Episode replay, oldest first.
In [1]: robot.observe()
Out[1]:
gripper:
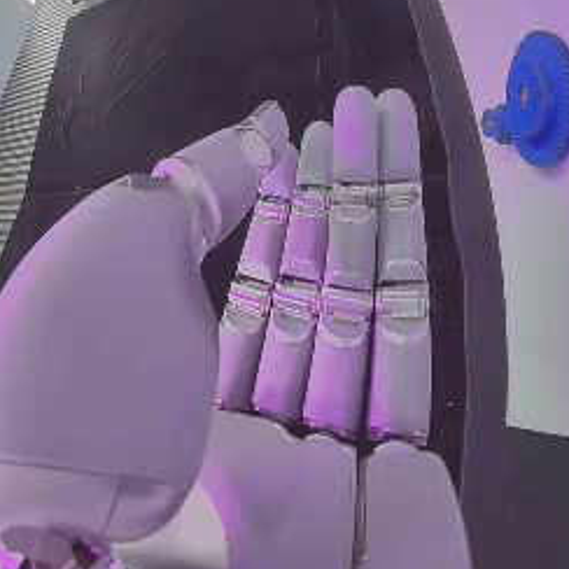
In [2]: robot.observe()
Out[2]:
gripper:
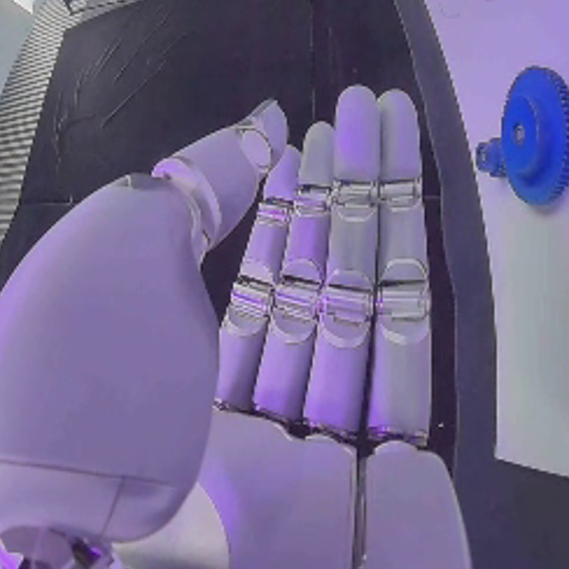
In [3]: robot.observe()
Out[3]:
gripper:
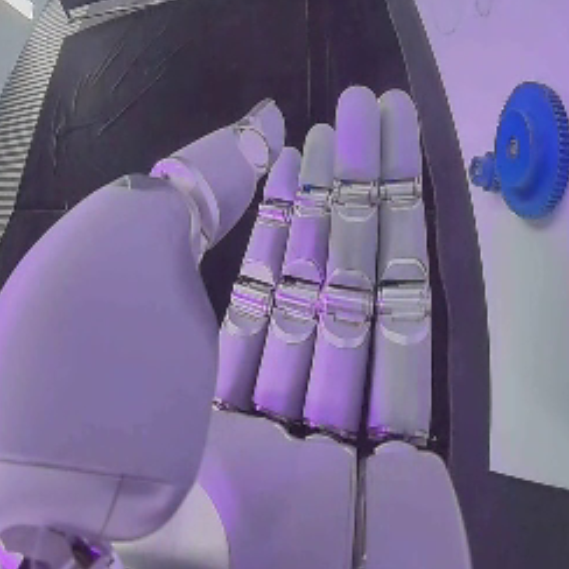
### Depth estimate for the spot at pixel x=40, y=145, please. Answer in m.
0.862 meters

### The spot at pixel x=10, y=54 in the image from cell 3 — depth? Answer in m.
1.078 meters

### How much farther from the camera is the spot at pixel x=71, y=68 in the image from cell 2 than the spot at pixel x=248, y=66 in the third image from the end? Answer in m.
0.159 meters

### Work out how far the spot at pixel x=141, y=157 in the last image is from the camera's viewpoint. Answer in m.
0.798 meters

